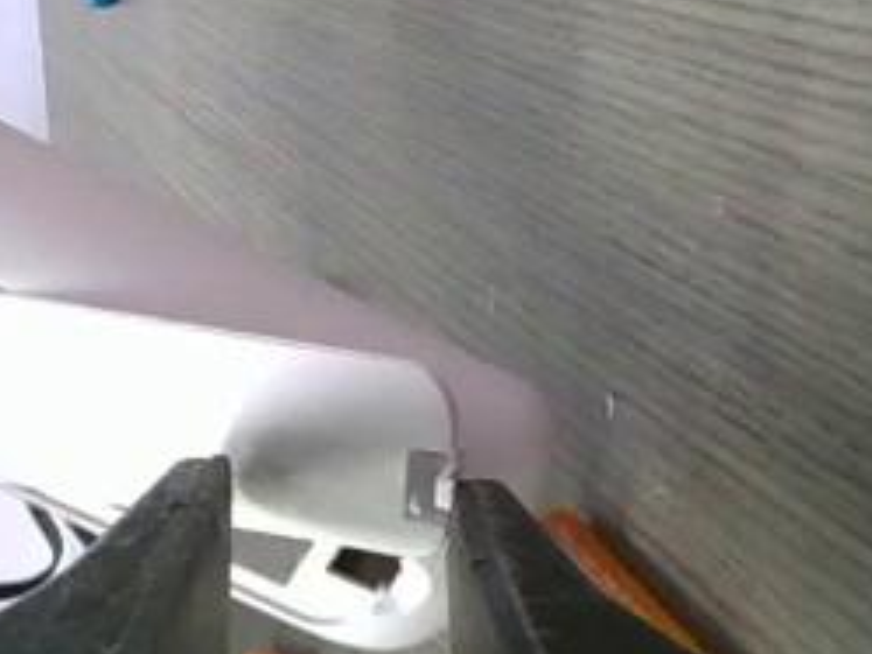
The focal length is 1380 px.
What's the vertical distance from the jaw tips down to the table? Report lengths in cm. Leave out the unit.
3.9
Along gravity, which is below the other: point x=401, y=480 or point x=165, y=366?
point x=401, y=480
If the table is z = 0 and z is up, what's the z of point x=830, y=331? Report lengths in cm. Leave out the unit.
0.0
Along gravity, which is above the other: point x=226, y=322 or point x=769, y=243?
point x=226, y=322
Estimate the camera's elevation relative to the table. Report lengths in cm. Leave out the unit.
8.3
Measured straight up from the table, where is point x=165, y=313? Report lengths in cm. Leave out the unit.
5.2
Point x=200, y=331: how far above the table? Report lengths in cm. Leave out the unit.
4.9
